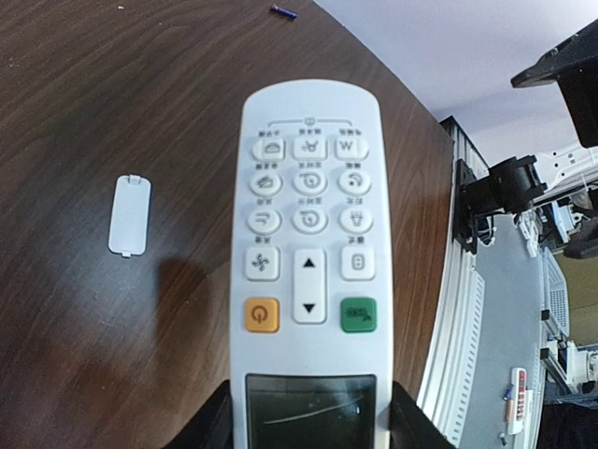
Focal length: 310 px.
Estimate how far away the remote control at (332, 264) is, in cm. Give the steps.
Actual size ≈ 4.5 cm
Opposite edges: (231, 264), (391, 264)
Apparent size = 391 - 231 = 160 px
Depth = focal length · actual size / apparent size = 310 · 4.5 / 160 = 8.7 cm
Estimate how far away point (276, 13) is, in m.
0.390
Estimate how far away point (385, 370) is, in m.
0.078
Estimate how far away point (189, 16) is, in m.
0.296
